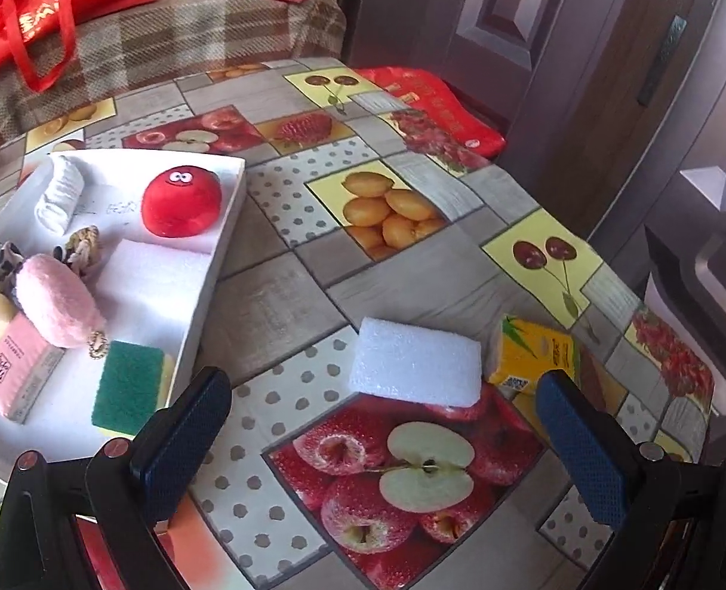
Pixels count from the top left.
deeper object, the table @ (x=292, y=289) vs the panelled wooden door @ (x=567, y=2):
the panelled wooden door
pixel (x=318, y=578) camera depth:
7 in
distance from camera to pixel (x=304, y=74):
20 in
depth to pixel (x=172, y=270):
10 in
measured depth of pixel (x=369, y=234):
13 in
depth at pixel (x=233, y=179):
13 in
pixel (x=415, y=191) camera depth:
15 in
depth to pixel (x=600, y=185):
17 in
